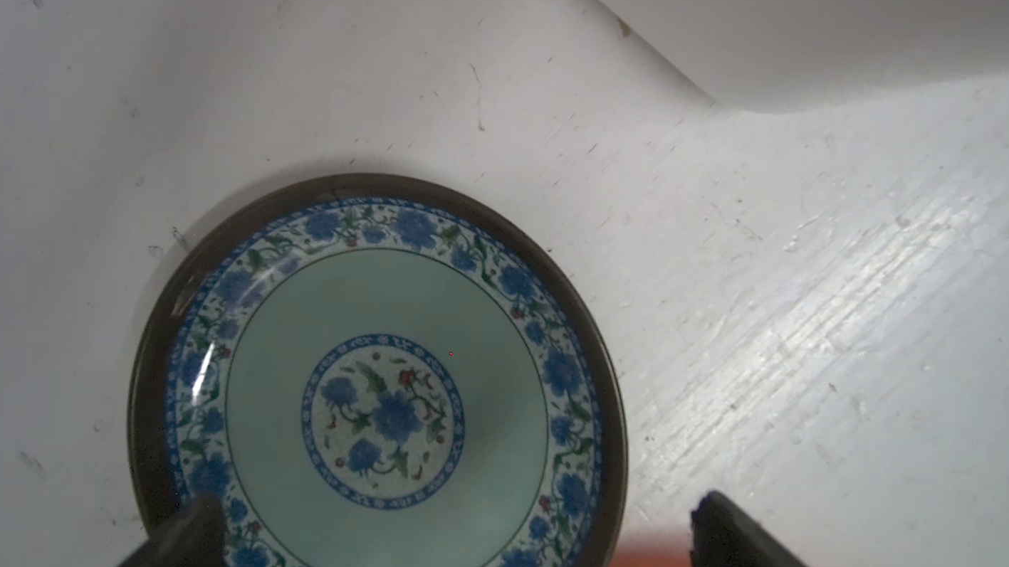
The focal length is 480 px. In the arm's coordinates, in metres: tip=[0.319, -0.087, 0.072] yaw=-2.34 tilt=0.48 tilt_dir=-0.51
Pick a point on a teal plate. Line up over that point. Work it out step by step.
Teal plate: at (376, 380)
Going straight down, the gripper lands at: (476, 411)
Gap right in the image ≈ -0.032 m
Gap up in the image ≈ 0.009 m
Image right, in the arm's axes = (cos(yaw), sin(yaw)) = (cos(-2.34), sin(-2.34)) = (-0.696, -0.718)
Image up, in the arm's axes = (-sin(yaw), cos(yaw)) = (0.718, -0.696)
Move = gap right × image right + gap up × image up = -0.032 × (-0.696, -0.718) + 0.009 × (0.718, -0.696) = (0.029, 0.017) m
Target = tip + move = (0.319, -0.087) + (0.029, 0.017) = (0.348, -0.070) m
Length of the move = √(0.029² + 0.017²) = 0.034 m
Lined up before the move (within 0.02 m)? 0.034 ≥ 0.02, so no
